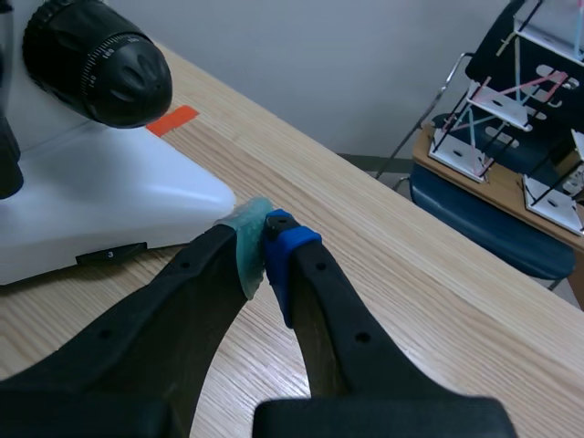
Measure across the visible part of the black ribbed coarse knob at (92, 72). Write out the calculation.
True size ≈ 5.2 cm
Opposite edges: (68, 106), (129, 21)
Apparent size = sqrt((129 - 68)^2 + (106 - 21)^2) = 105 px
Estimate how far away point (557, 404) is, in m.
0.282
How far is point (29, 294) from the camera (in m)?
0.226
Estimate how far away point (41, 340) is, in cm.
20.9
